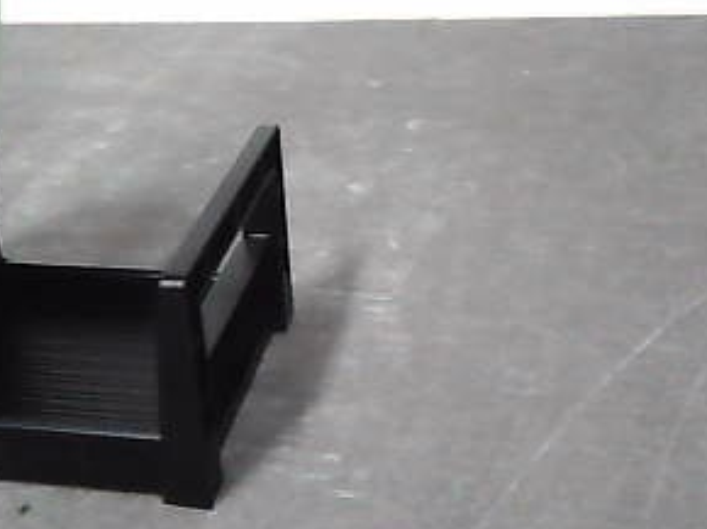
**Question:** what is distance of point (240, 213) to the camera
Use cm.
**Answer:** Roughly 35.1 cm from the viewpoint.

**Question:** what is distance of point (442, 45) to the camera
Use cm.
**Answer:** Roughly 72.0 cm from the viewpoint.

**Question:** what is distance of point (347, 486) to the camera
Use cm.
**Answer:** Roughly 33.5 cm from the viewpoint.

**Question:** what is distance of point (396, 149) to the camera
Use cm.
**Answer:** Roughly 57.2 cm from the viewpoint.

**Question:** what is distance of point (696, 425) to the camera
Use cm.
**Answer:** Roughly 35.6 cm from the viewpoint.

